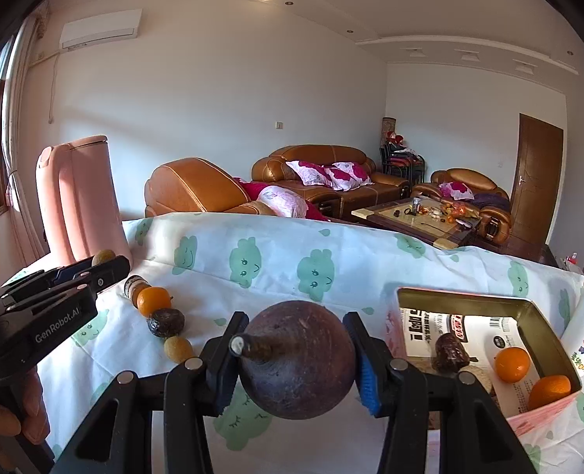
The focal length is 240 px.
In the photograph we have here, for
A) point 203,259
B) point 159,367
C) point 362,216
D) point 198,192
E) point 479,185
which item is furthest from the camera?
point 479,185

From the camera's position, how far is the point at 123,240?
0.299 metres

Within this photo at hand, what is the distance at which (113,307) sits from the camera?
0.223 metres

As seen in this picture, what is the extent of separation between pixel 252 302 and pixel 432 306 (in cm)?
19.5

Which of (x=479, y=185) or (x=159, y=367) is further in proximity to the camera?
(x=479, y=185)

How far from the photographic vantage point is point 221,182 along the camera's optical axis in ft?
3.842

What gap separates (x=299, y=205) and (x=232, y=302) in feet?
3.794

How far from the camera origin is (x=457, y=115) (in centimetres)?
297.4

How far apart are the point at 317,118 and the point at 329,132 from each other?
0.300 meters

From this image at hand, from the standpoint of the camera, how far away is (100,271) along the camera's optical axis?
0.120m

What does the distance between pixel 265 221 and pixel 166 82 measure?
2.284m

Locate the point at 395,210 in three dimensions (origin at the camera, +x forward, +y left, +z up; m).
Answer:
(1.748, -0.805, 0.217)

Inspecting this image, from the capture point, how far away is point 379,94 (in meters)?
3.703

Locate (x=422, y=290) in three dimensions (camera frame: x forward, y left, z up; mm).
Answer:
(204, -126, -49)

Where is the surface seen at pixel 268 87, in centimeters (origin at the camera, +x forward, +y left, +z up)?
(240.0, 26.9, 175.1)

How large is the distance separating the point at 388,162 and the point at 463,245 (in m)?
2.743

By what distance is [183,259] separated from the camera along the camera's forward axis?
31.9 centimetres

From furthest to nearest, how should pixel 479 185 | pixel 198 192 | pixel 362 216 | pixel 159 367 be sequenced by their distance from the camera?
pixel 479 185 > pixel 362 216 > pixel 198 192 > pixel 159 367

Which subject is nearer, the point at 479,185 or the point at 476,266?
the point at 476,266

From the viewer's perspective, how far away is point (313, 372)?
69 millimetres

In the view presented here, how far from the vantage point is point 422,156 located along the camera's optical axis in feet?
12.032

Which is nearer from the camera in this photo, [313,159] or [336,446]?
[336,446]

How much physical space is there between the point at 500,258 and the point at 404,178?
374.5 cm
